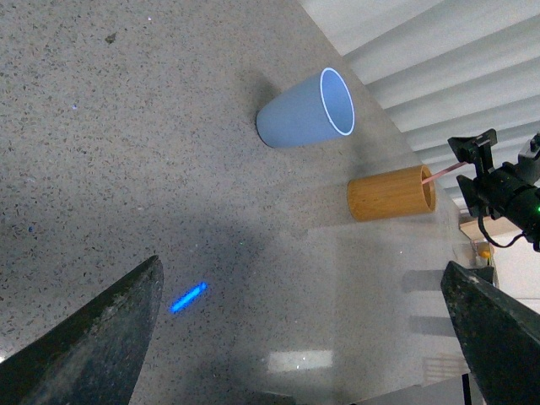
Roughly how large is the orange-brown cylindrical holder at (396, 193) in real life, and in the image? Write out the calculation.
Actual span ≈ 14.2 cm
Edges: (349, 204), (434, 187)
Span in the image = sqrt((434 - 349)^2 + (204 - 187)^2) = 87 px
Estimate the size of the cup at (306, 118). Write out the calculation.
Actual span ≈ 11.9 cm
Edges: (264, 142), (349, 94)
Span in the image = sqrt((349 - 264)^2 + (142 - 94)^2) = 98 px
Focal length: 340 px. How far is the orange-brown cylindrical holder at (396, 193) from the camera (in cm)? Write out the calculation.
Distance from the camera = focal length * actual span / span in the image = 340 * 14.2 / 87 = 55.5 cm
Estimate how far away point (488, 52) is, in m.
0.636
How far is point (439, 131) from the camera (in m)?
0.902
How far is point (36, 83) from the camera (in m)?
0.235
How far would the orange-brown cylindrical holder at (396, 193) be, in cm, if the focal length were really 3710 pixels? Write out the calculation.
Distance from the camera = focal length * actual span / span in the image = 3710 * 14.2 / 87 = 605.5 cm
